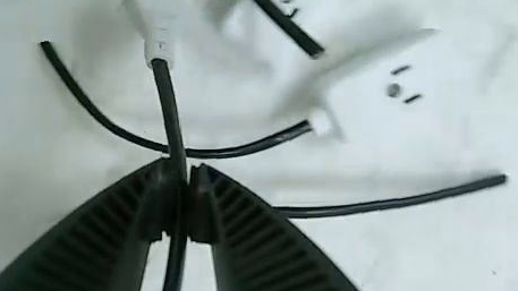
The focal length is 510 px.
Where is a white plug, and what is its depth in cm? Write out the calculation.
Position in the image: (400, 88)
Opposite edges: (317, 132), (465, 64)
Apparent size = sqrt((465 - 317)^2 + (132 - 64)^2) = 163 px
True size: about 6.7 cm
Depth = focal length * true size / apparent size = 510 * 6.7 / 163 = 21.0 cm
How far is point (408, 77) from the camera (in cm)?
19.3
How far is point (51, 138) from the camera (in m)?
0.22
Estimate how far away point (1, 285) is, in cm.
8.9
